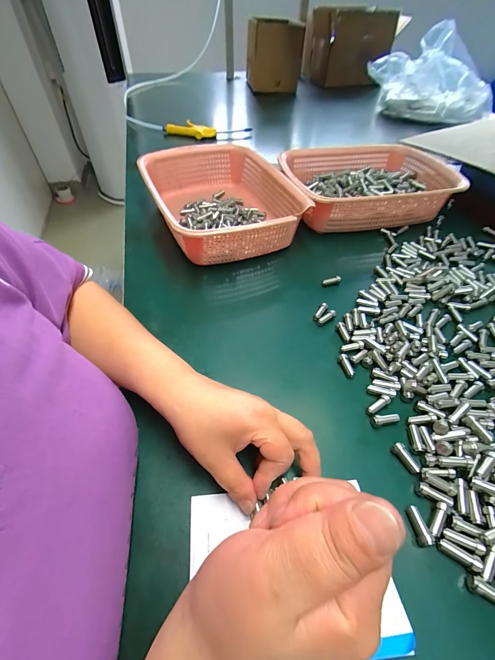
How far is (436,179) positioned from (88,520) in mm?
688

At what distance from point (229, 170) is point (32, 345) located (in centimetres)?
54.2

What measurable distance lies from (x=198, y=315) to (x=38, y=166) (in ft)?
8.32

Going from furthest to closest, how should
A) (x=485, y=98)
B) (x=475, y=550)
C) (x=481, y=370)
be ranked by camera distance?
(x=485, y=98), (x=481, y=370), (x=475, y=550)

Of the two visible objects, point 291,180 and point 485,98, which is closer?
point 291,180

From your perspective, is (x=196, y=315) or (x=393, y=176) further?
(x=393, y=176)

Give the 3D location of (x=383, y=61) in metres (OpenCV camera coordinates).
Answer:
(0.402, -0.792, 0.931)

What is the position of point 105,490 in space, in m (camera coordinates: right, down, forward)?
(-0.096, 0.109, 0.202)

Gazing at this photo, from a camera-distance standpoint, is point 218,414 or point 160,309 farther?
point 160,309

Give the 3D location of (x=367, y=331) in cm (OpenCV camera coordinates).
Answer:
(14.4, 0.3, 36.7)

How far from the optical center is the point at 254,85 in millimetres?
1342

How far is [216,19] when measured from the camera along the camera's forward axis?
6.167 ft

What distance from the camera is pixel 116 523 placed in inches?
7.85

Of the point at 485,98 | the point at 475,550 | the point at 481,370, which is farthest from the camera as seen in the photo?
the point at 485,98

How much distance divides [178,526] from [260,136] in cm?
132.3

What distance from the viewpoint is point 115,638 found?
17.3cm

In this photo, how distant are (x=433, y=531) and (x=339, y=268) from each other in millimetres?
349

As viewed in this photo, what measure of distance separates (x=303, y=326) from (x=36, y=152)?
104.09 inches

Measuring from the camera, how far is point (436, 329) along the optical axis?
14.59 inches

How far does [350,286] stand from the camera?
0.44 metres

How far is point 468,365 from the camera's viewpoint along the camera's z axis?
0.34 metres

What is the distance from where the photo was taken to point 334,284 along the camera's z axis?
17.20 inches

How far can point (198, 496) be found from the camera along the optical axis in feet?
0.80
